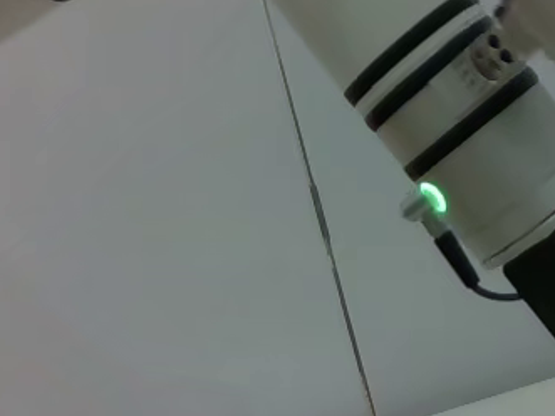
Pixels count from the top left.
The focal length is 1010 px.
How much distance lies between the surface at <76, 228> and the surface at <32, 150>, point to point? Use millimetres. 62 mm
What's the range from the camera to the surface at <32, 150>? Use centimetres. 73.8 cm
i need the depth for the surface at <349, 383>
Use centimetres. 77.4 cm
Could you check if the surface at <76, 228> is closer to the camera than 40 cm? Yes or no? no
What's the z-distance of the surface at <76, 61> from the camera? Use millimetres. 728 mm
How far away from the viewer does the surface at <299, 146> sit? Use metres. 0.745 m
